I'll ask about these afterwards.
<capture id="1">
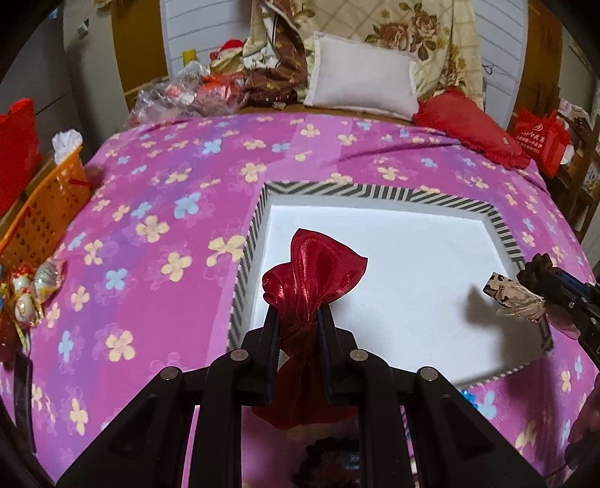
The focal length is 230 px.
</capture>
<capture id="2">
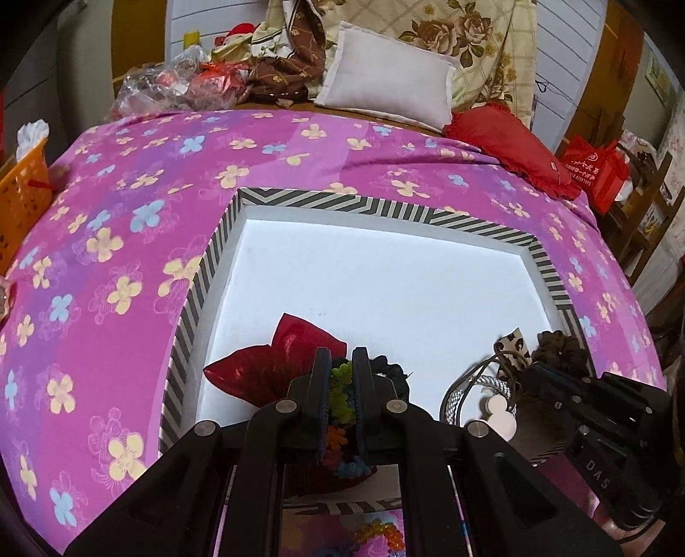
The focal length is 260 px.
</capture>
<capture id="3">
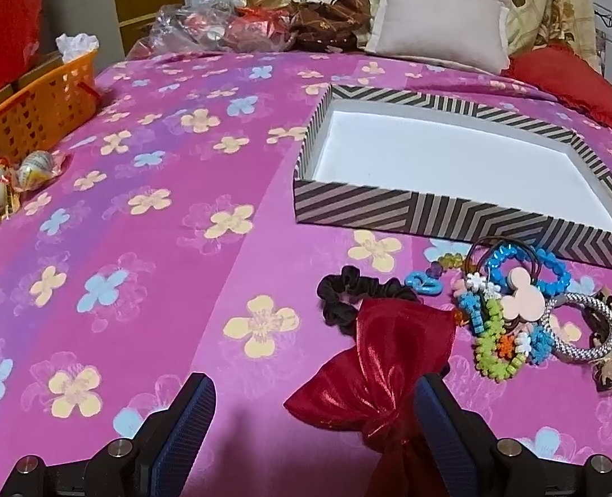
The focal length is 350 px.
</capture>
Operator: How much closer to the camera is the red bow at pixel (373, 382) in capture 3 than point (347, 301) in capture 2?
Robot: 6.0 cm
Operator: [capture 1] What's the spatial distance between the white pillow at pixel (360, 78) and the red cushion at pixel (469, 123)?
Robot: 38.8 cm
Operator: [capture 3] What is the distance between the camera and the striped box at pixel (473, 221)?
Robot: 21.5 cm
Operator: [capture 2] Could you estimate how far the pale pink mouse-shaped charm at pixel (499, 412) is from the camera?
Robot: 14.3 cm
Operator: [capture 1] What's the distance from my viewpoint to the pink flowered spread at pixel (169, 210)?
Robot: 26.7 cm
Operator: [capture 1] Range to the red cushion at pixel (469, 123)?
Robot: 46.8 cm
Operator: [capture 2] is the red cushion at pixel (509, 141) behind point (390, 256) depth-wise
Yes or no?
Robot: yes
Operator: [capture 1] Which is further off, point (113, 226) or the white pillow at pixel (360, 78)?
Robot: the white pillow at pixel (360, 78)
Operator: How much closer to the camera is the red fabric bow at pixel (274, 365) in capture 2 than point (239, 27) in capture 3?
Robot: 66.9 cm
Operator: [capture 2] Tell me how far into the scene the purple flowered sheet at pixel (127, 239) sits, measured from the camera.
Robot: 19.6 cm
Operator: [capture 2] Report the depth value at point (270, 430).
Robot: 6.5 cm
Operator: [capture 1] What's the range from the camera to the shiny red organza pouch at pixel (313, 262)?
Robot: 11.5 cm
